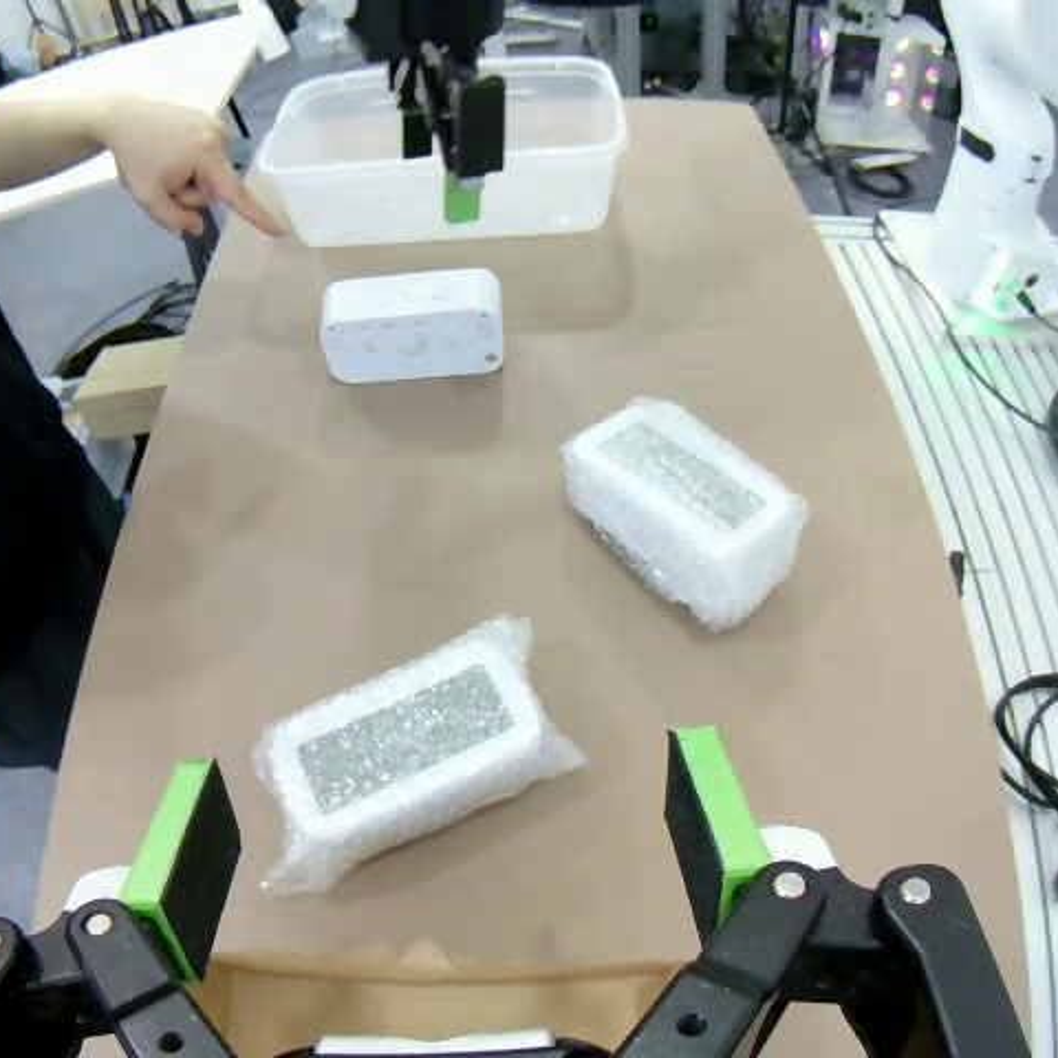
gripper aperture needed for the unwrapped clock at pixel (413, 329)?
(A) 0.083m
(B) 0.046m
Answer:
A
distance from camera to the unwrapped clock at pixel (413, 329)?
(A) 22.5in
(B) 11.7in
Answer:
A
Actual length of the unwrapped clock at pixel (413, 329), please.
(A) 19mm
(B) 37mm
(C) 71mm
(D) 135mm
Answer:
D
